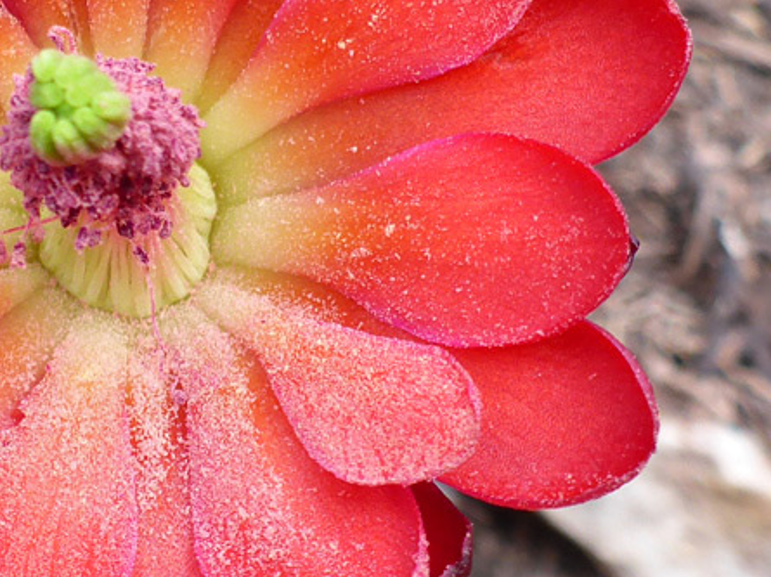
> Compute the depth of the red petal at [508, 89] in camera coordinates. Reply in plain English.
The red petal at [508, 89] sits 0.101 metres from the camera.
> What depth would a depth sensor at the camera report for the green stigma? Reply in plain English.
Seen from the camera, the green stigma lies at a depth of 0.095 metres.
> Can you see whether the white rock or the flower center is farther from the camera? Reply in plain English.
Between the white rock and the flower center, the one lying at greater depth is the white rock.
